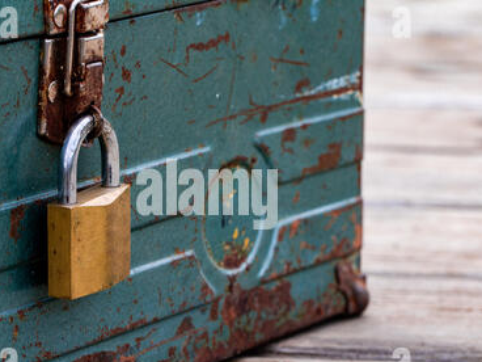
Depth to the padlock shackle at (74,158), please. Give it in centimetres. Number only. 73.2
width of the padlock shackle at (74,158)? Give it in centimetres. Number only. 2.4
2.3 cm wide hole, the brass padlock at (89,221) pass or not no
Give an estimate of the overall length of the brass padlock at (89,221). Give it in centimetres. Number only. 7.2
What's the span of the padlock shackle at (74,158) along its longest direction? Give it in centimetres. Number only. 3.7
